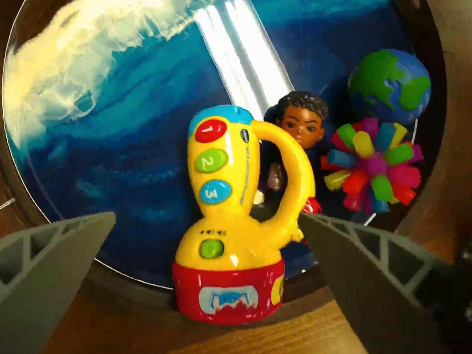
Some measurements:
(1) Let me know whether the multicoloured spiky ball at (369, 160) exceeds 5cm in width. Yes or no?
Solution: yes
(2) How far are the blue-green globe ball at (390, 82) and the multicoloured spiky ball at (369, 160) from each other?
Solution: ~6cm
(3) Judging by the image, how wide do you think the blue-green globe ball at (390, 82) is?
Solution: ~6cm
